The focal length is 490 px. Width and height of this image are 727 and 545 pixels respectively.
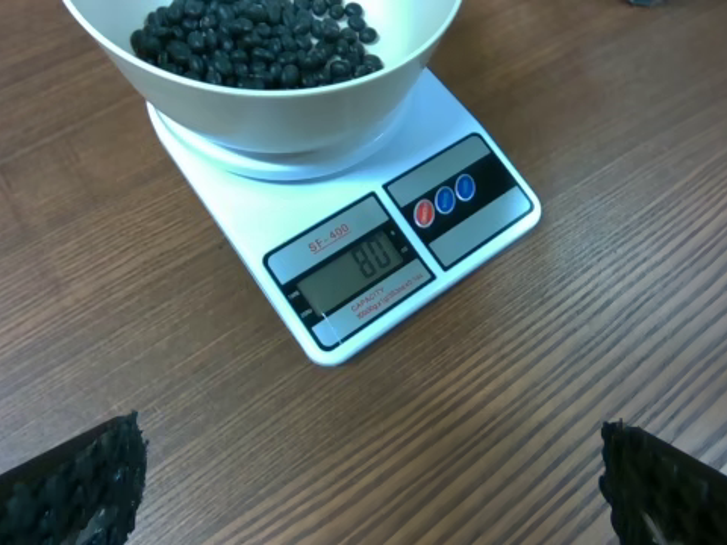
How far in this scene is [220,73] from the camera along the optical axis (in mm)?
230

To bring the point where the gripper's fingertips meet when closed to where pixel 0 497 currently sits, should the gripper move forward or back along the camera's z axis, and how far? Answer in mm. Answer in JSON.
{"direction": "back", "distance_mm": 31}

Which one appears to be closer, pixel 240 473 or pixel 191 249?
pixel 240 473

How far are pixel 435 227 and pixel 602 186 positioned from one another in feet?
0.399

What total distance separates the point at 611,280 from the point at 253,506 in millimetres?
221

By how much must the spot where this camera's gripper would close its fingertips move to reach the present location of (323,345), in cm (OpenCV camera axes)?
(-2.2, 0.0, 13.5)

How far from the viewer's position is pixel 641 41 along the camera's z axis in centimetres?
34.7

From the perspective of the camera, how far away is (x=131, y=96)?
0.292 metres

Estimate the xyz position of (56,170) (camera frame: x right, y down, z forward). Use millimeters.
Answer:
(-165, -55, 271)

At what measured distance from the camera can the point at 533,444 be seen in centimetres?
23.8

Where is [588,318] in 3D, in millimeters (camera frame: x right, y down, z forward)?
(124, 25, 265)

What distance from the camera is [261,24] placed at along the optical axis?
23.9cm

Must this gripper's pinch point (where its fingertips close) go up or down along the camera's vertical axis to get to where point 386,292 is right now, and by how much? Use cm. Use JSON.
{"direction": "up", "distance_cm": 2.4}

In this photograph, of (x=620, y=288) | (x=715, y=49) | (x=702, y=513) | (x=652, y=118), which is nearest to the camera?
(x=702, y=513)

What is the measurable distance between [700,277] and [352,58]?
0.771ft

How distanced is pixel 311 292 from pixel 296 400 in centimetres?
5.2

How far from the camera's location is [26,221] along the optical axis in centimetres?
25.9

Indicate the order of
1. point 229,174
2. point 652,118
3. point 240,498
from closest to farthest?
1. point 240,498
2. point 229,174
3. point 652,118

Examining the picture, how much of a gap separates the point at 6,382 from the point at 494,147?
0.269 meters

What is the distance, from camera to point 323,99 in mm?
178

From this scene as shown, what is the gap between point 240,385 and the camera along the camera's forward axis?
23.7 centimetres

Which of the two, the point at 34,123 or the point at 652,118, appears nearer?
the point at 34,123

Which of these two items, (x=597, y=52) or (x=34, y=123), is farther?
(x=597, y=52)

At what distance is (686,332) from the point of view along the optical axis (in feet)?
0.875

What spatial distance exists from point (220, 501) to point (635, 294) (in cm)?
24.1

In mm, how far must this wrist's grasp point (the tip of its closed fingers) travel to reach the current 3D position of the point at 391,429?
147

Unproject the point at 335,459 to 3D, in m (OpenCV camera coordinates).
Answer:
(-0.013, 0.087, 0.229)
